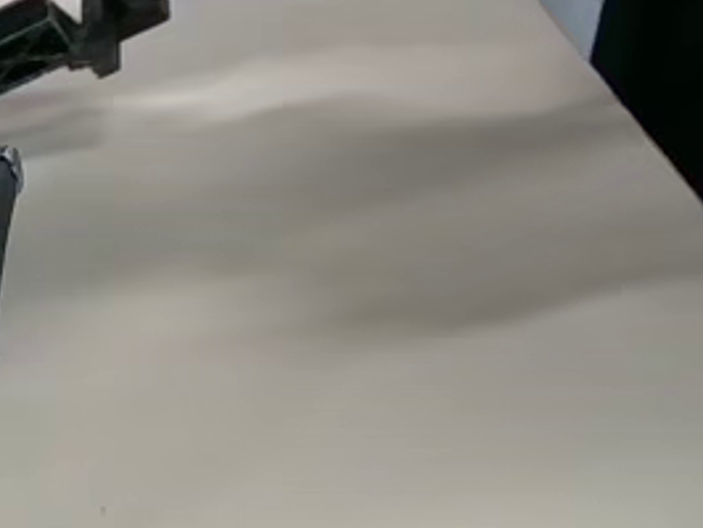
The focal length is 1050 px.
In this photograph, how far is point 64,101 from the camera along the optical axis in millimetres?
401

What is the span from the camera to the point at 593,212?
34.2cm

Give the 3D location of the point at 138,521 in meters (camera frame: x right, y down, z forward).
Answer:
(-0.056, 0.067, 0.280)

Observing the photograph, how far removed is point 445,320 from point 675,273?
7.1 cm

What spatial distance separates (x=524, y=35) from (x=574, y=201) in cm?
9.4

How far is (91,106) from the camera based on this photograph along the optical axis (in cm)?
39.8

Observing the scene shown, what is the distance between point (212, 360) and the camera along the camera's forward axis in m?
0.31

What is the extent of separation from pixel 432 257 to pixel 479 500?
84 mm

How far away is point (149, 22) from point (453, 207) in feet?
0.40

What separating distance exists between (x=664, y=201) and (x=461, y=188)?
0.07 metres

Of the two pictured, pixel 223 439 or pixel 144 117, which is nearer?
pixel 223 439

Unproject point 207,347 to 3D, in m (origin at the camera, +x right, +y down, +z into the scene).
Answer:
(-0.043, 0.024, 0.316)

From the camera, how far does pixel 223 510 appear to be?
28.0 cm

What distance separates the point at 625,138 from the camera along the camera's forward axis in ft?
1.20

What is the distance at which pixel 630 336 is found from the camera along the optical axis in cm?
30.8

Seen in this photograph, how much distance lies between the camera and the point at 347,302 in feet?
1.06

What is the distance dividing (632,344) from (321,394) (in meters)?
0.09

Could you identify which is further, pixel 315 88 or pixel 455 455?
pixel 315 88

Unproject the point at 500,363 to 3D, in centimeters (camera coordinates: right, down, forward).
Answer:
(4.2, 2.7, 30.6)

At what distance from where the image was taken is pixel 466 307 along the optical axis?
0.32 metres

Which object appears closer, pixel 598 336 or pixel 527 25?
pixel 598 336
